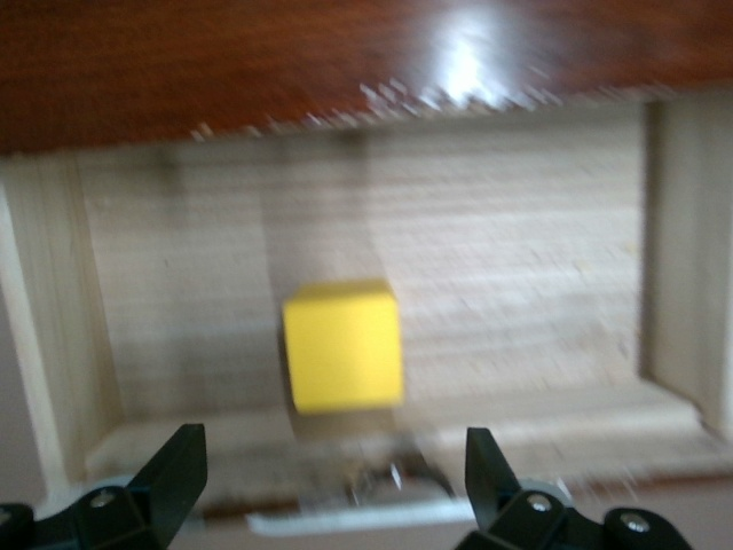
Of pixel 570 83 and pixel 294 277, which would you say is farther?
pixel 294 277

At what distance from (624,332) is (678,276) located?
42mm

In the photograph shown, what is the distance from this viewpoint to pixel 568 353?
24.8 cm

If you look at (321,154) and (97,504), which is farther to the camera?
(321,154)

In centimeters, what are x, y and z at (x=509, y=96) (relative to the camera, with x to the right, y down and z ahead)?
(4.5, -5.8, 14.3)

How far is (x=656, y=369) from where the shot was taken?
24.5 centimetres

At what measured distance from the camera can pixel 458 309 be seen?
0.242 metres

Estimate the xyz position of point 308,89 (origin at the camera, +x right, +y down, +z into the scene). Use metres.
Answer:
(-0.019, -0.059, 0.140)

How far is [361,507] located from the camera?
0.632 ft

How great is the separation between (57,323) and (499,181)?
0.739 ft

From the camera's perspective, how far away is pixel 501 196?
0.233 meters

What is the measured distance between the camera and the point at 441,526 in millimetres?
288

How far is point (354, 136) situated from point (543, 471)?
0.180 metres

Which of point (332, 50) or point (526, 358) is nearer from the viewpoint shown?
point (332, 50)

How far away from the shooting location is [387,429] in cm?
22.4

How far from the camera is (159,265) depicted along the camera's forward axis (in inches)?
9.17

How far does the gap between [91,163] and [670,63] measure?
9.95 inches

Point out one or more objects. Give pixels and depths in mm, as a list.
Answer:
- block (344, 344): 196 mm
